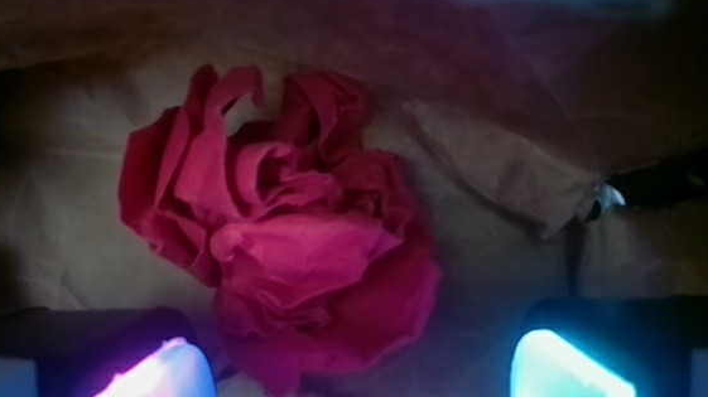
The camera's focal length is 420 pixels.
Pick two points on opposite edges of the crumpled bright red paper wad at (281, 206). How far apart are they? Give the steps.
Physical size ≈ 5.8 cm
Opposite edges: (188, 87), (393, 349)
Apparent size = sqrt((393 - 188)^2 + (349 - 87)^2) = 333 px
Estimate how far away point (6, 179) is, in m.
0.10
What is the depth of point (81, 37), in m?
0.08
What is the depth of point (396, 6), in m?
0.08
